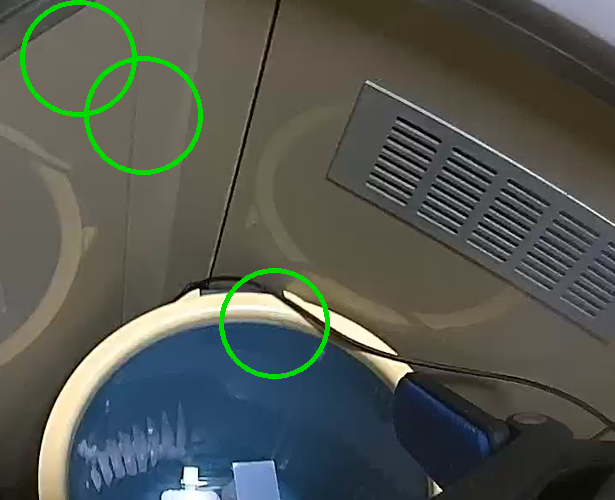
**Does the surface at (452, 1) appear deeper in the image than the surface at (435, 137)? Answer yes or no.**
No.

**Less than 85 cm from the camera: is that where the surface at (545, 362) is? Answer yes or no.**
Yes.

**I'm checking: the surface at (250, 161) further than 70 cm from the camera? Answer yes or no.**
No.

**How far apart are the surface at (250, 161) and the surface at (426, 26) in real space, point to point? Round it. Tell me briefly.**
Roughly 16 cm.

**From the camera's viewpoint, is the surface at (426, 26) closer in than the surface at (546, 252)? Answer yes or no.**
Yes.

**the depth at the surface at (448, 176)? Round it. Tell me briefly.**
Estimated at 36 cm.

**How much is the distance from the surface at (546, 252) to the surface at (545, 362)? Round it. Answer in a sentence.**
I get 10 cm.

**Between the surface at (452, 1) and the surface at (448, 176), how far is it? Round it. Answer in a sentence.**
That's roughly 11 cm.

